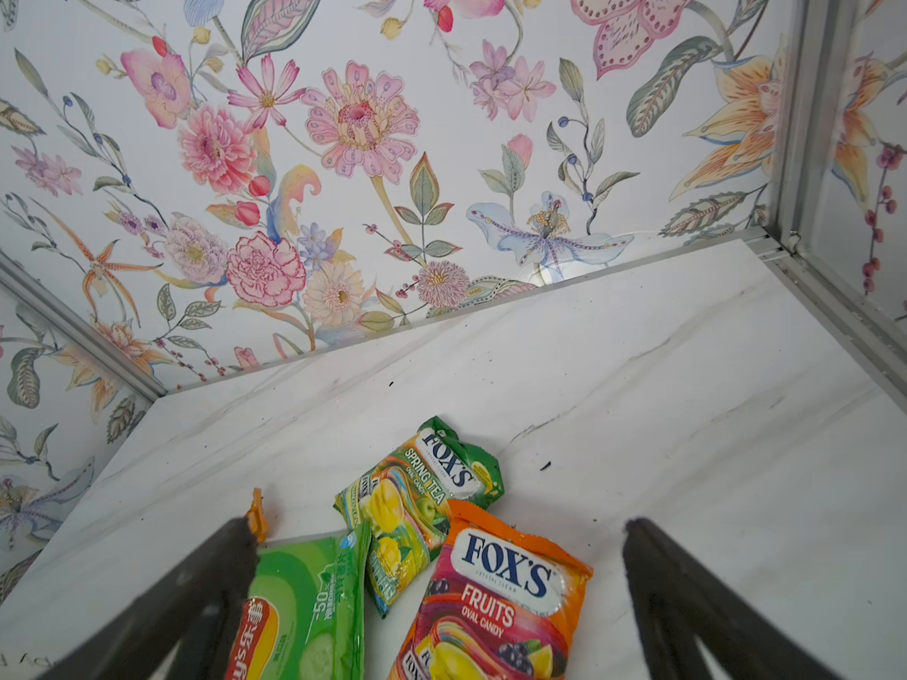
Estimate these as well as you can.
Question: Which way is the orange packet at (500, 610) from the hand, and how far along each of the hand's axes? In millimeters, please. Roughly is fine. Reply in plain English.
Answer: To get to the orange packet at (500, 610): 44 mm right, 199 mm down and 94 mm forward.

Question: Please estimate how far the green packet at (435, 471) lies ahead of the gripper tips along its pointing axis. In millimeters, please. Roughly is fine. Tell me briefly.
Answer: 225 mm from the fingertips.

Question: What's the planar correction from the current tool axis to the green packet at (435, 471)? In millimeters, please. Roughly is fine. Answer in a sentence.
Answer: To line the gripper up with the green packet at (435, 471) in its own frame, it should move 3 mm left and 211 mm down.

